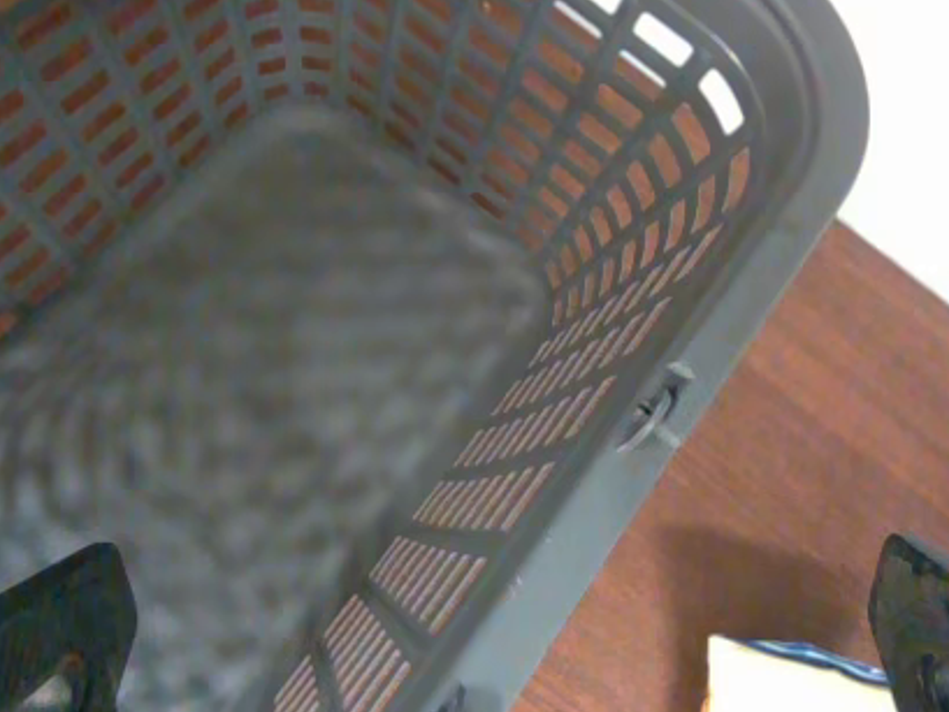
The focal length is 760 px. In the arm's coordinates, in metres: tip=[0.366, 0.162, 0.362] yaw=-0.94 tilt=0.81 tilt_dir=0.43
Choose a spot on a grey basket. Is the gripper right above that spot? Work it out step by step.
Grey basket: pixel (33, 47)
Spot straight below the gripper: (381, 574)
Offset right in the picture ~ -0.160 m
Offset up in the picture ~ 0.203 m
Picture right, in the arm's axes = (cos(yaw), sin(yaw)) = (cos(-0.94), sin(-0.94)) = (0.590, -0.808)
Picture up, in the arm's axes = (-sin(yaw), cos(yaw)) = (0.808, 0.590)
Move = offset right * picture right + offset up * picture up = -0.160 * (0.590, -0.808) + 0.203 * (0.808, 0.590) = (0.070, 0.249) m
New position = tip + move = (0.366, 0.162) + (0.070, 0.249) = (0.436, 0.411) m
Distance to move = sqrt(0.070**2 + 0.249**2) = 0.259 m
Lined up (within 0.02 m)? 0.259 >= 0.02, so no
